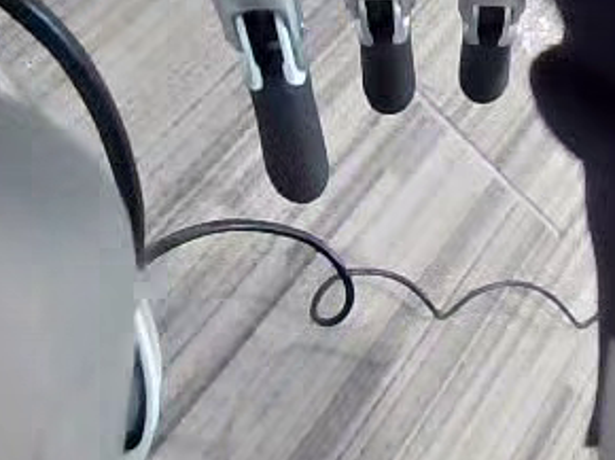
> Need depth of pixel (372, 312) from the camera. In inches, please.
25.4 inches
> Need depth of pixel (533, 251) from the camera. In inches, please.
27.1 inches
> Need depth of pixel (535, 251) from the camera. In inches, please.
27.1 inches
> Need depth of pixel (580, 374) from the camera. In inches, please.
27.2 inches
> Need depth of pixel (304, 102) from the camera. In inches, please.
6.0 inches
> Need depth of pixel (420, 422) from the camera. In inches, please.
25.5 inches
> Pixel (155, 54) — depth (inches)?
24.5 inches
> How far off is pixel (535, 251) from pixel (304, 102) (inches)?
23.4 inches
